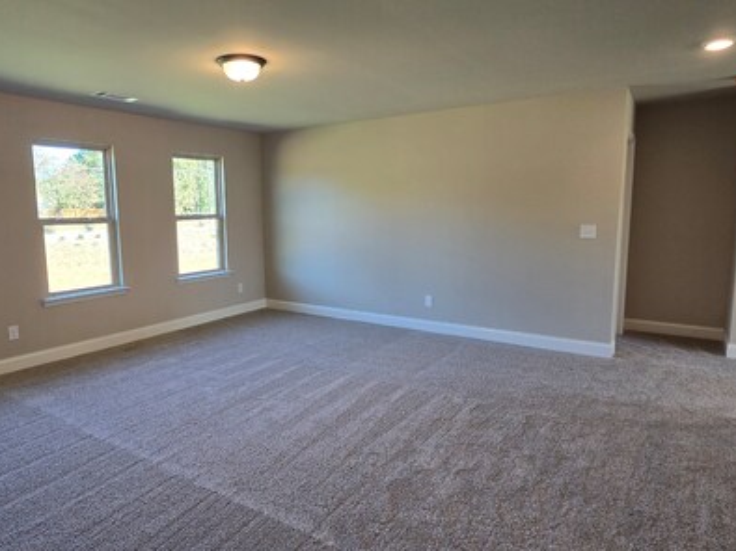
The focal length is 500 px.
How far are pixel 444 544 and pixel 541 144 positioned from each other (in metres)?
3.65

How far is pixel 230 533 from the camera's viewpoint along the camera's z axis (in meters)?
2.05

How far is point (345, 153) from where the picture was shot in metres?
5.72

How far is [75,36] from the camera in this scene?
258cm

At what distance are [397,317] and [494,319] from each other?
1.06 m

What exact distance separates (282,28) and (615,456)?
285 cm

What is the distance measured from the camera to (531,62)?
341 cm

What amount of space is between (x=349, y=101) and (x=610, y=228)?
2483 mm

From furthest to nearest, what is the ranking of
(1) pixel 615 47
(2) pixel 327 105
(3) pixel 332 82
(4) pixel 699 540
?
1. (2) pixel 327 105
2. (3) pixel 332 82
3. (1) pixel 615 47
4. (4) pixel 699 540

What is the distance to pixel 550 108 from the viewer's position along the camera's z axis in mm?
4579

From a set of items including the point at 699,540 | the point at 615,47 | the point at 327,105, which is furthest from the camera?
the point at 327,105

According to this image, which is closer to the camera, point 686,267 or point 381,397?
point 381,397

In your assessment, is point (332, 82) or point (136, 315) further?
point (136, 315)

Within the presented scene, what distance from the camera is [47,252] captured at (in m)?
4.16

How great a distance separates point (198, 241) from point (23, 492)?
368 cm

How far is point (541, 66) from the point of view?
3507 mm

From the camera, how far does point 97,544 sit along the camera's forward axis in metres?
1.94

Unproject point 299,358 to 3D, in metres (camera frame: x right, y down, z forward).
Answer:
(-0.62, 0.73, 4.42)

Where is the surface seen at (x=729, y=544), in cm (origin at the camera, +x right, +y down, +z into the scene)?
(140, 106, 214)

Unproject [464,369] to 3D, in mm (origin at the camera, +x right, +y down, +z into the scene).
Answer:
(772, 769, 4233)

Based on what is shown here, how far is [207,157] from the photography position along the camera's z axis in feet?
18.4

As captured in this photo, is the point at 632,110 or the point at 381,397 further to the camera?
the point at 632,110

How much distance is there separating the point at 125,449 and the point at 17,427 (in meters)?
0.84
